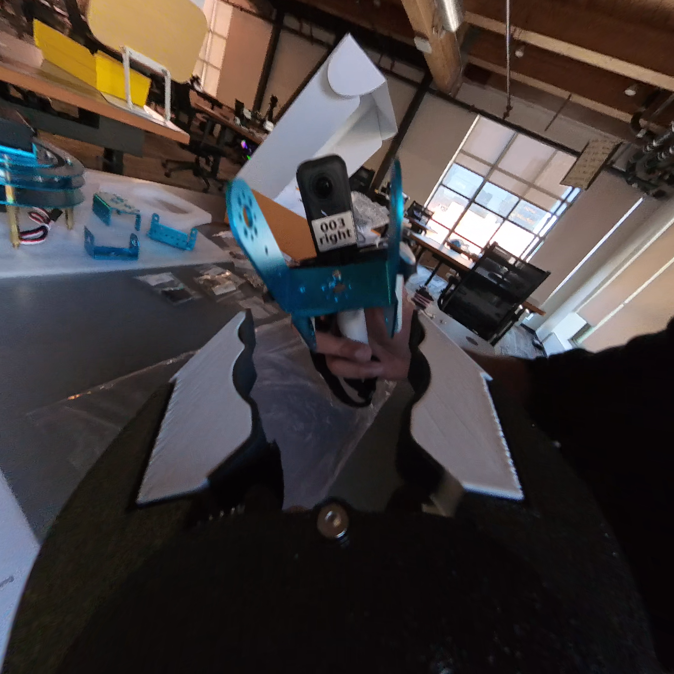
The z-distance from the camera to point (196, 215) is 0.49 m.
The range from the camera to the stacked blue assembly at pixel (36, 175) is 0.25 m.
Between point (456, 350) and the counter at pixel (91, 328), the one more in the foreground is point (456, 350).
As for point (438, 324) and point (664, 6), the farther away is point (664, 6).
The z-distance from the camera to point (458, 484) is 0.06 m.
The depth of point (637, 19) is 2.98 m.
